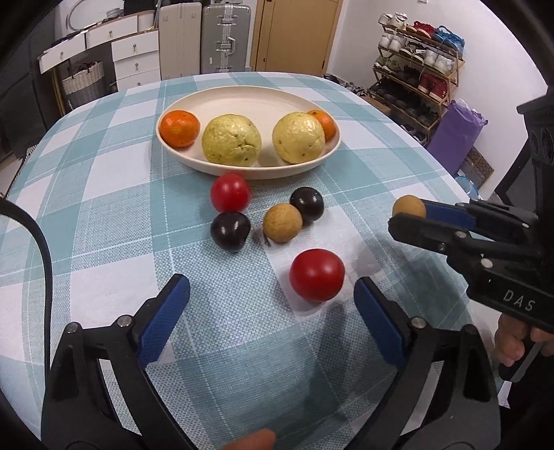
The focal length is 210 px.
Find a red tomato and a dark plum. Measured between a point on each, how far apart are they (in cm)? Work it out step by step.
Red tomato: at (317, 274), depth ≈ 12.5 cm
Dark plum: at (230, 231), depth ≈ 14.6 cm
Offset across the image ≈ 6.2 cm
Depth offset = 14.6 - 12.5 = 2.1 cm
Straight-line distance = sqrt(offset across the image^2 + depth offset^2) = sqrt(6.2^2 + 2.1^2) = 6.5 cm
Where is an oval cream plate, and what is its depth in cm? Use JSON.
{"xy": [249, 100], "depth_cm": 31.6}
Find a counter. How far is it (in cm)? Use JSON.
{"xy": [104, 194], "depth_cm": 17.8}
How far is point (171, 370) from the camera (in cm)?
10.0
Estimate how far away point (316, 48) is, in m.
2.01
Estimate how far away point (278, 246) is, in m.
0.17
